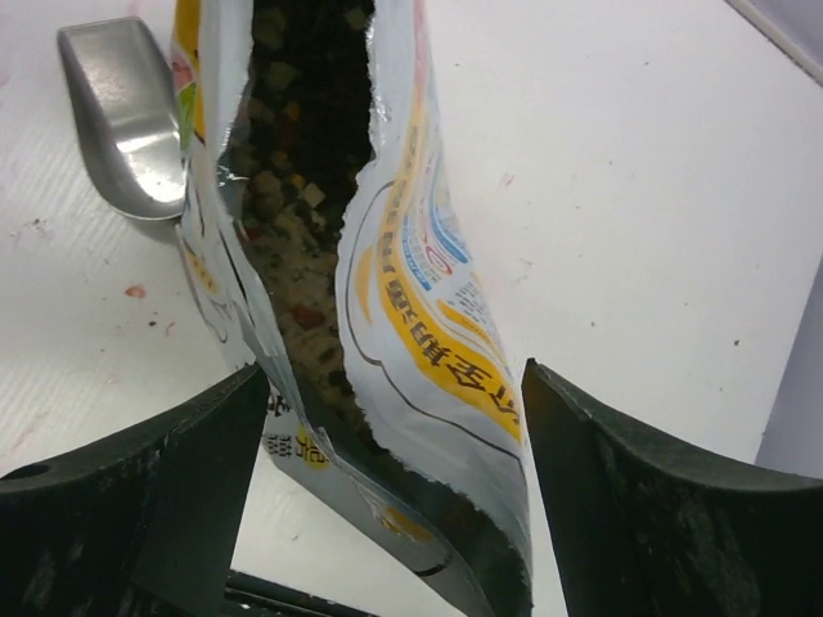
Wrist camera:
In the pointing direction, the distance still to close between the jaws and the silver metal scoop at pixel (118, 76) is 28.2cm.
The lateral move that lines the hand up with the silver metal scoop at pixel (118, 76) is 20.5cm left.
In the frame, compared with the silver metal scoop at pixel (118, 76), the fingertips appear lower.
